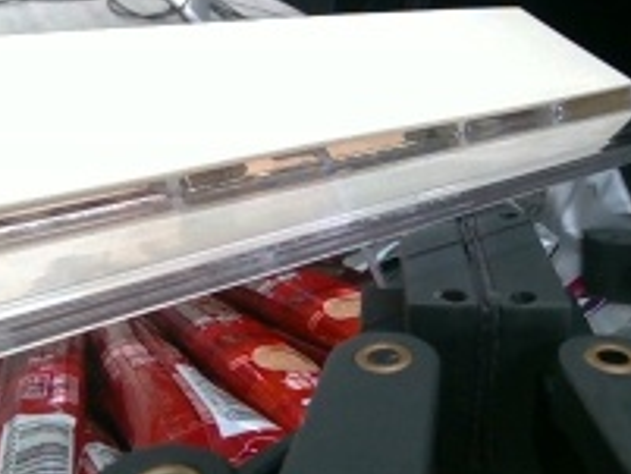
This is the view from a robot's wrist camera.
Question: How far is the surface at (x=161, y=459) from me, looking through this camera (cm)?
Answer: 6.5cm.

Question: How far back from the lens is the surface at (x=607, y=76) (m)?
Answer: The surface at (x=607, y=76) sits about 0.240m away.

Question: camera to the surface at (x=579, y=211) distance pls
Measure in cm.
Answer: I'd estimate 21.8cm.

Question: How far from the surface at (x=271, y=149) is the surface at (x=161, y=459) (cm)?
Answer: Looks like 11.5cm.

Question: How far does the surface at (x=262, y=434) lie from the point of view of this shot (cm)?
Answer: That's 11.5cm.

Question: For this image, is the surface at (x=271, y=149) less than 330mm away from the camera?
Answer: yes

